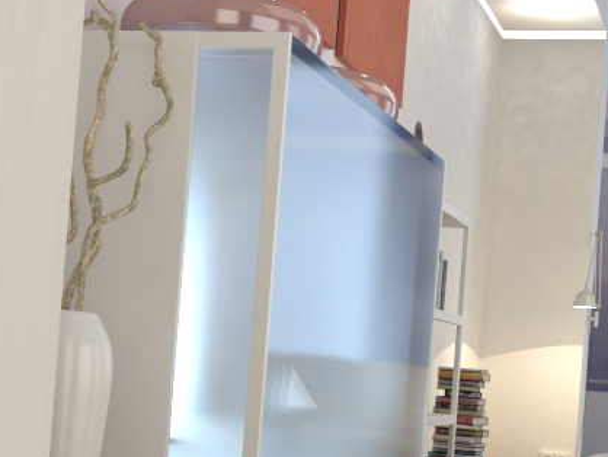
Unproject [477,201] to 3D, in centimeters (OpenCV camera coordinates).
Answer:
(115, -18, 853)

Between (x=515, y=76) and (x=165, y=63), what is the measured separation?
6.23 metres

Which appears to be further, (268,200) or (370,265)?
(370,265)

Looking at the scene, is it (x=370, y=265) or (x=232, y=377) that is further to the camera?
(x=370, y=265)

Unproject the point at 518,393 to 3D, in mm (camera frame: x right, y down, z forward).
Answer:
(1470, 1128, 8719)

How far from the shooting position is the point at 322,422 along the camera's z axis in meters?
3.33

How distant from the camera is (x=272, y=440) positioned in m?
2.98

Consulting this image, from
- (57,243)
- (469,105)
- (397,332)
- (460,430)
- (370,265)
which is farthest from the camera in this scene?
(469,105)

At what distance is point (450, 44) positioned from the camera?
7.54 metres

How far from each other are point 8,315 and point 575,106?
742 centimetres

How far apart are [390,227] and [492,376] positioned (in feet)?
16.8

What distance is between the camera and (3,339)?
184cm

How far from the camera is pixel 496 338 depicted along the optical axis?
881 centimetres

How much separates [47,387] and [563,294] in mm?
7092

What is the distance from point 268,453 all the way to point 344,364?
23.2 inches

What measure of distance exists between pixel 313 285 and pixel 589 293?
513 cm

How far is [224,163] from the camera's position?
3009 mm

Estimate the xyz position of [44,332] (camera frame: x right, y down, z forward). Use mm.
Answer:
(-386, 156, 1944)

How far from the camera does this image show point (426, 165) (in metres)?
4.29

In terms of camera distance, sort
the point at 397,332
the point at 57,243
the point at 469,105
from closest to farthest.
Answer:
the point at 57,243, the point at 397,332, the point at 469,105

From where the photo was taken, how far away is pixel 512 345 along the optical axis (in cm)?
878

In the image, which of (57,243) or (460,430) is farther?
(460,430)

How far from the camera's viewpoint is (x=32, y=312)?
191 cm
